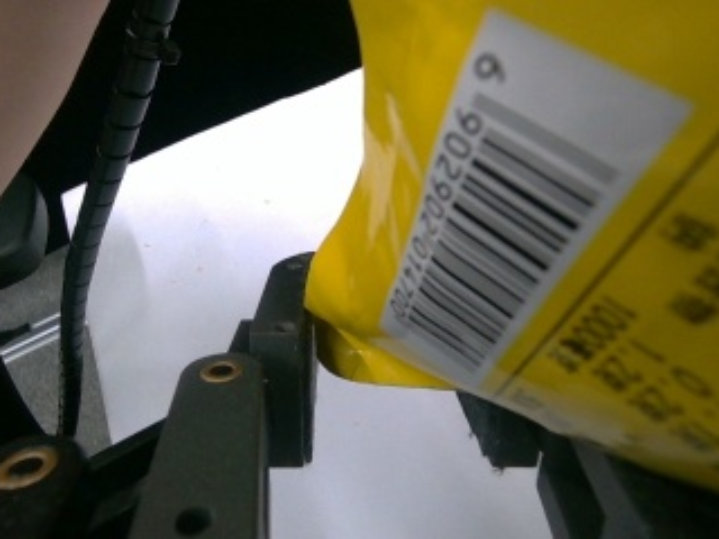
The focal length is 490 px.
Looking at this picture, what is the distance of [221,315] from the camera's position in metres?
0.254

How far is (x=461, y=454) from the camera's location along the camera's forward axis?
0.194m

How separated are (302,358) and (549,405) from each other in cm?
3.9

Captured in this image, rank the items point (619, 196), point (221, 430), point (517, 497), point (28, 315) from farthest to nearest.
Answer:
point (28, 315) → point (517, 497) → point (221, 430) → point (619, 196)

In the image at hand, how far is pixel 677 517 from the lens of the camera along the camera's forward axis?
53 millimetres

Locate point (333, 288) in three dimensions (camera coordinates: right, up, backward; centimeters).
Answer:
(-0.4, -0.3, -8.1)

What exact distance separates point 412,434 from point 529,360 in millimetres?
156

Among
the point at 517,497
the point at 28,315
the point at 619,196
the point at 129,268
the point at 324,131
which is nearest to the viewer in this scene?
the point at 619,196

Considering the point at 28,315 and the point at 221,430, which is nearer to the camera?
the point at 221,430

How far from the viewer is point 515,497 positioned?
18.2 cm

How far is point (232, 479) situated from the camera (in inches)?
2.10

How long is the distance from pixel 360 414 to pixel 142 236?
0.183m

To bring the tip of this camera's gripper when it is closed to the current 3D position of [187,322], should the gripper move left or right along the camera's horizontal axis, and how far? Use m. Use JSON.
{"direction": "left", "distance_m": 0.096}

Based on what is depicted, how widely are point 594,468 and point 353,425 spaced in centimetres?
15.5

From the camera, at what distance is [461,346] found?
64 mm

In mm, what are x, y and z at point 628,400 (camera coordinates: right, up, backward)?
(28, -14, -51)

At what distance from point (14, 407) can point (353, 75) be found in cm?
33.0

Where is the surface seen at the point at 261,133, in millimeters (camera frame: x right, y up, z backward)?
(-71, 99, -352)

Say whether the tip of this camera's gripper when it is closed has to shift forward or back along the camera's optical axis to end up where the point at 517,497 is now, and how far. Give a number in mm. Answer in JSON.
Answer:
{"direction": "forward", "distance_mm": 69}

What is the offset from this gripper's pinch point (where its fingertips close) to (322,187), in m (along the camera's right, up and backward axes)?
(-0.028, 0.058, -0.192)

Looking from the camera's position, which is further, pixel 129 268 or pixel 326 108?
pixel 326 108

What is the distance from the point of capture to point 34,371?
3.276 ft

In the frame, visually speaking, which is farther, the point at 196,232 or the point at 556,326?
the point at 196,232

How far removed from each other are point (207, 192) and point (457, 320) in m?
0.288

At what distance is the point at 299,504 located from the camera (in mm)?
191

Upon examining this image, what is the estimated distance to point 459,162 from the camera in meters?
0.047

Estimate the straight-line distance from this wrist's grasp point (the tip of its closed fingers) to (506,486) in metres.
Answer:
0.116
